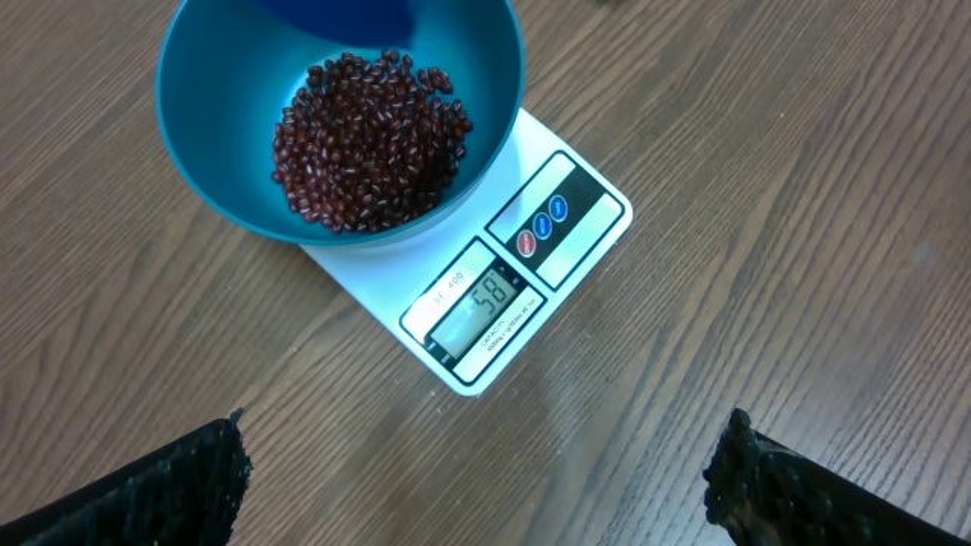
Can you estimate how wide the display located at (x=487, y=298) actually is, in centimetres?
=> Approx. 2.1 centimetres.
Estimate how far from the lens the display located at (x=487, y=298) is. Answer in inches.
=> Approx. 11.1 inches.
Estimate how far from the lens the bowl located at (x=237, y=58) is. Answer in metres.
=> Approx. 0.259 metres.
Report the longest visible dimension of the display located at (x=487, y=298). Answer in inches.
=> Approx. 2.0 inches.
